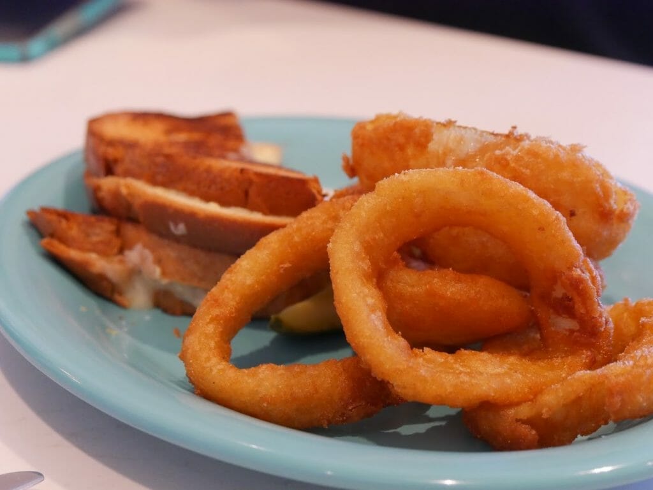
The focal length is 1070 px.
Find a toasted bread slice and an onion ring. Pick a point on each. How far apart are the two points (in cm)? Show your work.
Toasted bread slice: at (142, 262), depth ≈ 41.0 cm
Onion ring: at (506, 158), depth ≈ 33.7 cm
Gap in the image plane ≈ 13.1 cm
Depth gap = 41.0 - 33.7 = 7.3 cm
Straight-line distance = sqrt(gap in the image plane^2 + depth gap^2) = sqrt(13.1^2 + 7.3^2) = 15.0 cm
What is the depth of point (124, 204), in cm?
41.9
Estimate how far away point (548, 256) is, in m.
0.32
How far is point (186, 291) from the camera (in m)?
0.40
